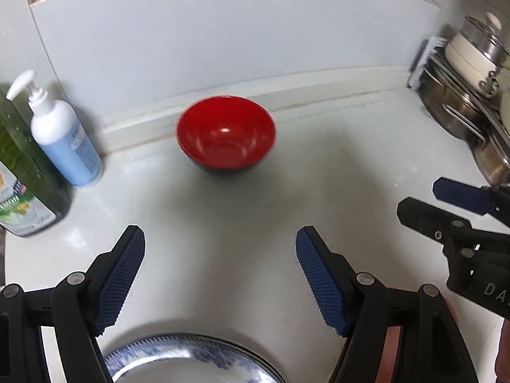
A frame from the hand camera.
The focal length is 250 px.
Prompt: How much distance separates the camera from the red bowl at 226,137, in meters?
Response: about 0.348 m

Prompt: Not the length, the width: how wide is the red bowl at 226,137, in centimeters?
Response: about 12.2 cm

